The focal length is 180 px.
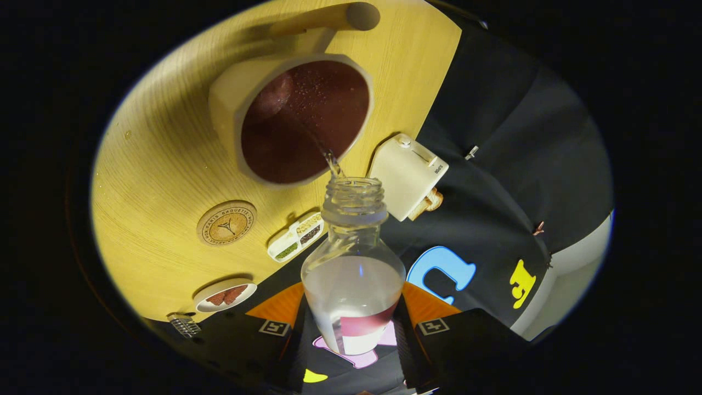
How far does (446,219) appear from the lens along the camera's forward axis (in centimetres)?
73.1

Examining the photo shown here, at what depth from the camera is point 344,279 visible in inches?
3.31

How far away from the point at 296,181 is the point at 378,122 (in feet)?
1.02

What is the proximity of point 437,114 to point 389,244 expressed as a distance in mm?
866

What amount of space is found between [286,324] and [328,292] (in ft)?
0.10

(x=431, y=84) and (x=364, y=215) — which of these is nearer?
(x=364, y=215)

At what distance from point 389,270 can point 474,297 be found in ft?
2.75

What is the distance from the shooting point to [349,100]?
0.313 ft

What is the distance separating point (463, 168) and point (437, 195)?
0.61 metres

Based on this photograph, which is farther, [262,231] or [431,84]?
[431,84]

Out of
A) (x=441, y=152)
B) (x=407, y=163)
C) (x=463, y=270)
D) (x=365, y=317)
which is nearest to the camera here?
(x=365, y=317)

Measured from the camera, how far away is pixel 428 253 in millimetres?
656

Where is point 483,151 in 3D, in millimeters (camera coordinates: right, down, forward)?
(731, -346, 787)

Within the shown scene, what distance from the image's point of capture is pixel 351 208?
82 mm

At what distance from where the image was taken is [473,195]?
80.3cm

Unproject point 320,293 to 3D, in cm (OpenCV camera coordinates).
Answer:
(-1.9, 5.4, 8.4)

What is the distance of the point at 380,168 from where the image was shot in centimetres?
41.9

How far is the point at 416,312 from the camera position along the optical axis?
82 mm

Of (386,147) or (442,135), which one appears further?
(442,135)

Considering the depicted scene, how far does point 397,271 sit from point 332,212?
5.3 centimetres

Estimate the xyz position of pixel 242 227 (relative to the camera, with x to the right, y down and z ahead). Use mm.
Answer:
(-160, 38, 218)

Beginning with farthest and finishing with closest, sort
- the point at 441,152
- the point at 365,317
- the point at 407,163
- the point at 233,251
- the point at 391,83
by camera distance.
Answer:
1. the point at 441,152
2. the point at 407,163
3. the point at 391,83
4. the point at 233,251
5. the point at 365,317

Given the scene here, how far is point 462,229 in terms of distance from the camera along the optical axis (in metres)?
0.72
